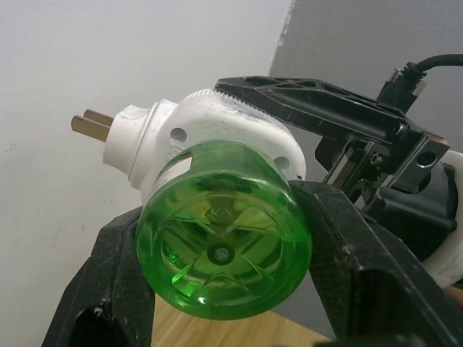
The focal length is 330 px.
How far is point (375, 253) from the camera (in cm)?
6.4
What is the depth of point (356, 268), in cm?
6.1
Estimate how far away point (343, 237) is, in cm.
6.7
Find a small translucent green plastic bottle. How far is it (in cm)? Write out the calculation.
Pixel: (224, 241)
Opposite edges: (180, 153), (255, 314)
Apparent size = sqrt((255 - 180)**2 + (314 - 153)**2) = 178 px
Physical size ~ 5.0 cm
Depth = focal length * physical size / apparent size = 330 * 5.0 / 178 = 9.3 cm
